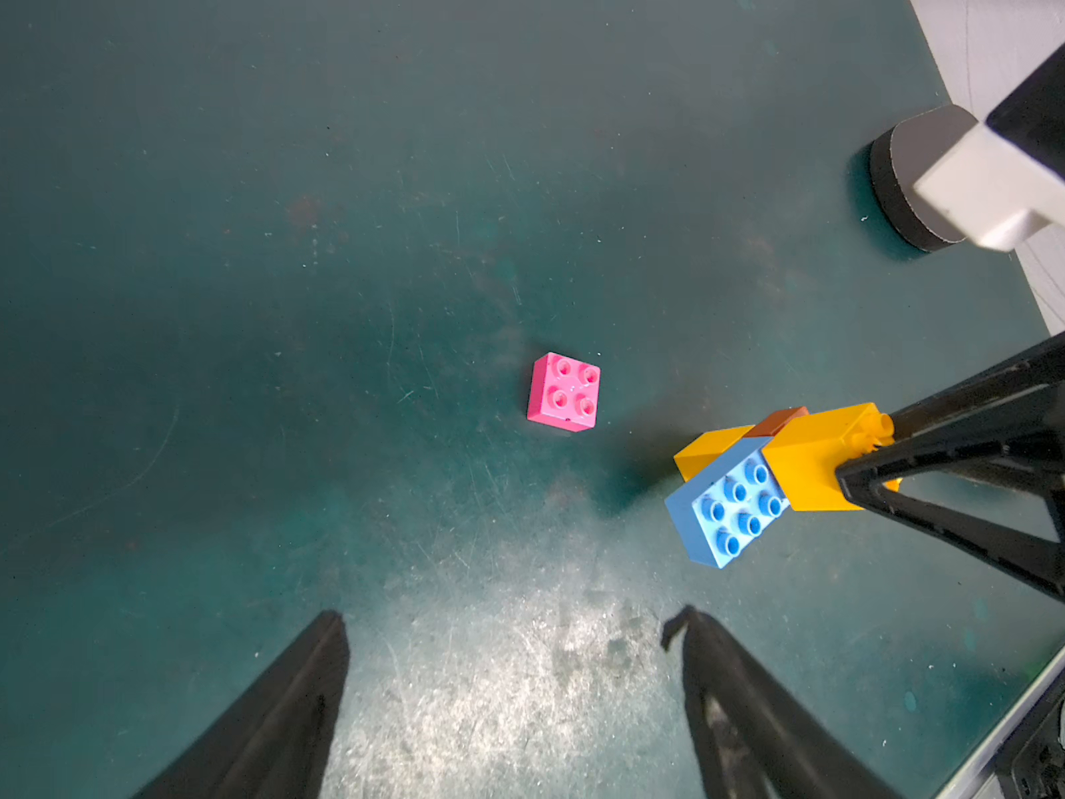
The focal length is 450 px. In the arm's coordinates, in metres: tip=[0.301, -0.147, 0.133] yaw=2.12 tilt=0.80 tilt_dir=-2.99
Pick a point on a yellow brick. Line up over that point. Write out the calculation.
Yellow brick: pixel (819, 442)
Going straight down, the gripper lands at: (415, 575)
Error right in the picture ~ 0.153 m
Error up in the picture ~ 0.053 m
Picture right, in the arm's axes = (cos(yaw), sin(yaw)) = (cos(2.12), sin(2.12)) = (-0.522, 0.853)
Picture up, in the arm's axes = (-sin(yaw), cos(yaw)) = (-0.853, -0.522)
Move = error right * picture right + error up * picture up = 0.153 * (-0.522, 0.853) + 0.053 * (-0.853, -0.522) = (-0.125, 0.103) m
New position = tip + move = (0.301, -0.147) + (-0.125, 0.103) = (0.176, -0.044) m
Distance to move = sqrt((-0.125)**2 + 0.103**2) = 0.162 m
Lined up already (within 0.02 m)? 0.162 >= 0.02, so no
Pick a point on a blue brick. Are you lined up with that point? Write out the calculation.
Blue brick: pixel (721, 506)
Going straight down, the gripper lands at: (415, 575)
Error right in the picture ~ 0.124 m
Error up in the picture ~ 0.028 m
Picture right, in the arm's axes = (cos(yaw), sin(yaw)) = (cos(2.12), sin(2.12)) = (-0.522, 0.853)
Picture up, in the arm's axes = (-sin(yaw), cos(yaw)) = (-0.853, -0.522)
Move = error right * picture right + error up * picture up = 0.124 * (-0.522, 0.853) + 0.028 * (-0.853, -0.522) = (-0.089, 0.091) m
New position = tip + move = (0.301, -0.147) + (-0.089, 0.091) = (0.212, -0.056) m
Distance to move = sqrt((-0.089)**2 + 0.091**2) = 0.127 m
Lined up (within 0.02 m)? 0.127 >= 0.02, so no
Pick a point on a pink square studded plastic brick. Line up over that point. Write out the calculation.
Pink square studded plastic brick: pixel (561, 401)
Going straight down, the gripper lands at: (415, 575)
Error right in the picture ~ 0.066 m
Error up in the picture ~ 0.078 m
Picture right, in the arm's axes = (cos(yaw), sin(yaw)) = (cos(2.12), sin(2.12)) = (-0.522, 0.853)
Picture up, in the arm's axes = (-sin(yaw), cos(yaw)) = (-0.853, -0.522)
Move = error right * picture right + error up * picture up = 0.066 * (-0.522, 0.853) + 0.078 * (-0.853, -0.522) = (-0.101, 0.016) m
New position = tip + move = (0.301, -0.147) + (-0.101, 0.016) = (0.200, -0.131) m
Distance to move = sqrt((-0.101)**2 + 0.016**2) = 0.102 m
Lined up already (within 0.02 m)? 0.102 >= 0.02, so no
